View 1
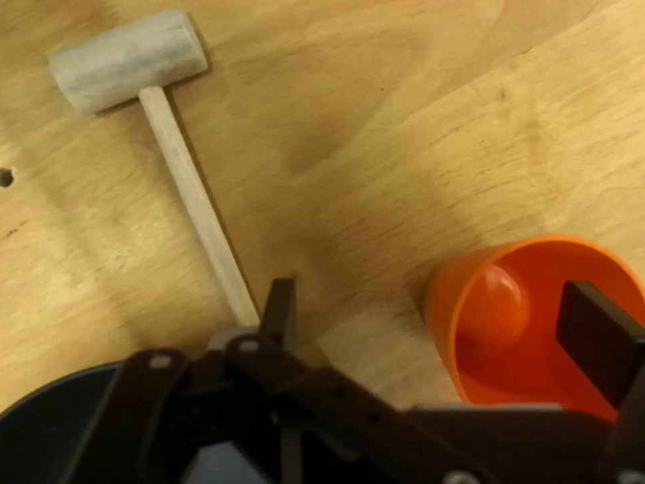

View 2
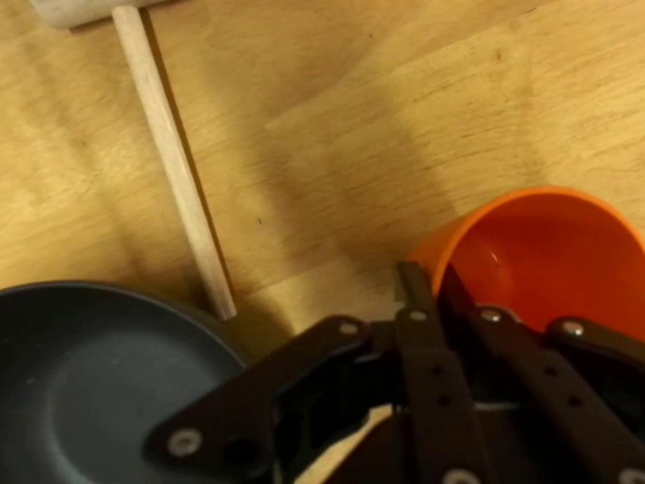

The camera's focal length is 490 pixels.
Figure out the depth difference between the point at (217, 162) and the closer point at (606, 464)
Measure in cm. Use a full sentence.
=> Relative to the camera, the point at (217, 162) is deeper than the point at (606, 464) by 17.7 centimetres.
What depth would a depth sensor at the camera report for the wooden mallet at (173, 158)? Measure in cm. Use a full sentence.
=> From where the picture was taken, the wooden mallet at (173, 158) is about 23.4 centimetres away.
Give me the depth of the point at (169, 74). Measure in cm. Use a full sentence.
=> The distance from the camera to the point at (169, 74) comes out to 24.1 centimetres.
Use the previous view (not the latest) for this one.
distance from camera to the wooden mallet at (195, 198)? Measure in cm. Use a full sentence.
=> The wooden mallet at (195, 198) lies at roughly 23.7 centimetres from the camera.
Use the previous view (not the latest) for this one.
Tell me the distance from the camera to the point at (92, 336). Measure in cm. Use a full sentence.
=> Along the camera's viewing axis, the point at (92, 336) is 25.2 centimetres out.
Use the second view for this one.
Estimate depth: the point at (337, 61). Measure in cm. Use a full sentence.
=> The depth of the point at (337, 61) is 24.0 centimetres.
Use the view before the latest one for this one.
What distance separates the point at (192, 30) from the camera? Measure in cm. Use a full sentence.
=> Measured from the camera, the point at (192, 30) is 23.6 centimetres away.
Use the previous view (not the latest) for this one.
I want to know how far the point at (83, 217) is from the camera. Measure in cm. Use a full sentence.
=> From the lens, the point at (83, 217) is about 24.9 centimetres away.
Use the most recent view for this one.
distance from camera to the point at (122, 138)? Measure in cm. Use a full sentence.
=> Relative to the camera, the point at (122, 138) sits at a depth of 24.5 centimetres.
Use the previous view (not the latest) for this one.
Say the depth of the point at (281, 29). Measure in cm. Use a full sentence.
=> From where the picture was taken, the point at (281, 29) is about 24.9 centimetres away.
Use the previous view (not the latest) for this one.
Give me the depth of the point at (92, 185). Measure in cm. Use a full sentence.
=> In camera coordinates, the point at (92, 185) has a depth of 24.9 centimetres.
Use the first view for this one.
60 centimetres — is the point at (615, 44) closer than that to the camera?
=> yep
